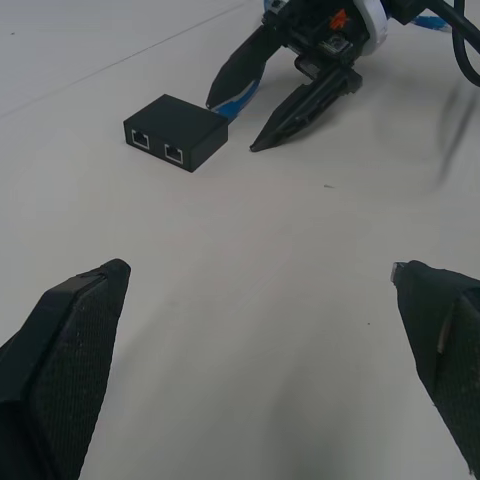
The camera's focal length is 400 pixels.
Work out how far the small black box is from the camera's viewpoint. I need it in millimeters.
246 millimetres
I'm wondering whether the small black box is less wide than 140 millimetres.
yes
